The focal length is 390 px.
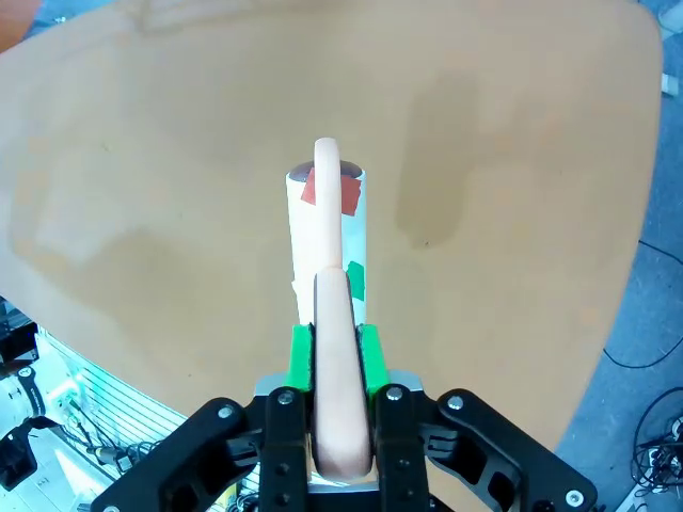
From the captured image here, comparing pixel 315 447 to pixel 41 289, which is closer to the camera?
pixel 315 447

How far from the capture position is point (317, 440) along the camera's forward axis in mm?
110

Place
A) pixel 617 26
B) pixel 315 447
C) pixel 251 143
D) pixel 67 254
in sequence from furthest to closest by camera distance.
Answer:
pixel 67 254 → pixel 251 143 → pixel 617 26 → pixel 315 447

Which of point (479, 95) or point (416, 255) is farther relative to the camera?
point (416, 255)

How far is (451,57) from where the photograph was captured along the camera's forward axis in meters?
0.30

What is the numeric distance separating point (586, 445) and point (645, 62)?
146.1 cm

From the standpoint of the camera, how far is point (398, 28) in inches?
12.08

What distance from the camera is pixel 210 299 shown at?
1.468 feet

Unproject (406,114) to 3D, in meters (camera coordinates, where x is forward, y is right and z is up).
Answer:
(0.326, 0.057, 0.132)

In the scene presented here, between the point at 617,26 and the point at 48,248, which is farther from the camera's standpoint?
the point at 48,248

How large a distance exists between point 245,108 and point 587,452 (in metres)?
1.61

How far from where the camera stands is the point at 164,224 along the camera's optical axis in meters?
0.45

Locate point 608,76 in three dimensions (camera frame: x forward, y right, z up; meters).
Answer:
(0.249, 0.228, 0.161)

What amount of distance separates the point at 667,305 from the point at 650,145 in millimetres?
1135

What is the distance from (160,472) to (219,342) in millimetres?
390

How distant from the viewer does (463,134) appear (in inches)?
12.33

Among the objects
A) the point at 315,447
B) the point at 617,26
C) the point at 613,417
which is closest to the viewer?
the point at 315,447

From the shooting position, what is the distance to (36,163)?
537 millimetres

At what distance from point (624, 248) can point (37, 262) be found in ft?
2.94

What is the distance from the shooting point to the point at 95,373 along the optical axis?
26.77 inches

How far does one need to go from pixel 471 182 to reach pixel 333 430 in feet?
0.88

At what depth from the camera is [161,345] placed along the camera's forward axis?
0.50m

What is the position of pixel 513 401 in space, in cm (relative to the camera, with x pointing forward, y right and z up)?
(34.7, 17.1, -13.7)
